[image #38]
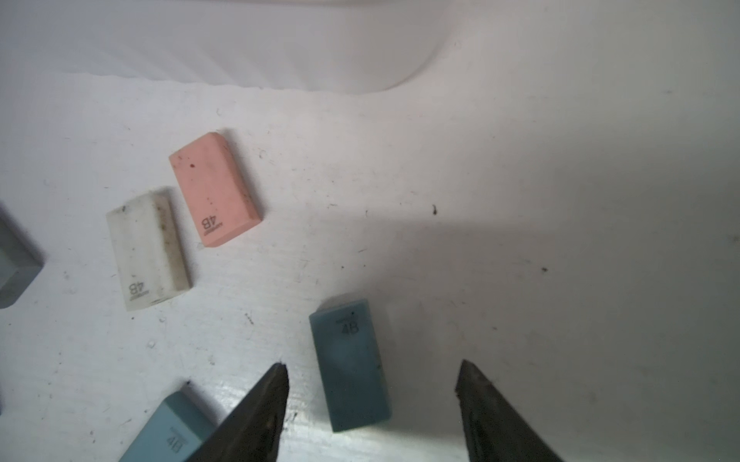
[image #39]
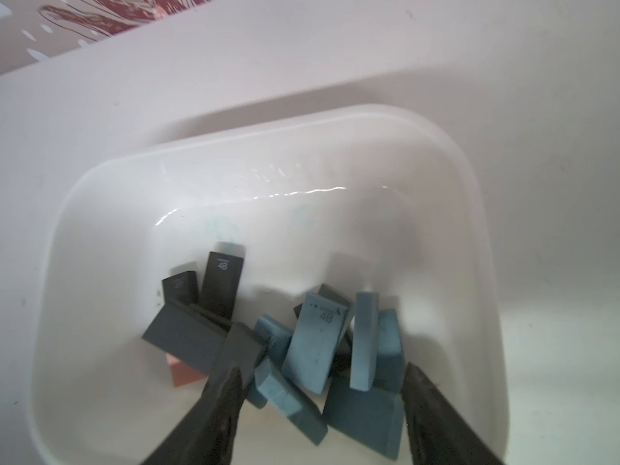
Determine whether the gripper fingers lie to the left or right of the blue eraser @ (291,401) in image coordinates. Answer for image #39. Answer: right
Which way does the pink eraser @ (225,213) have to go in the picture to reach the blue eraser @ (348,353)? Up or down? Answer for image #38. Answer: down
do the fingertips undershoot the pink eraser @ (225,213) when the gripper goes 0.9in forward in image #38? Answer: yes
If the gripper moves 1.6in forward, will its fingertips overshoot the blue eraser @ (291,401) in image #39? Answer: yes
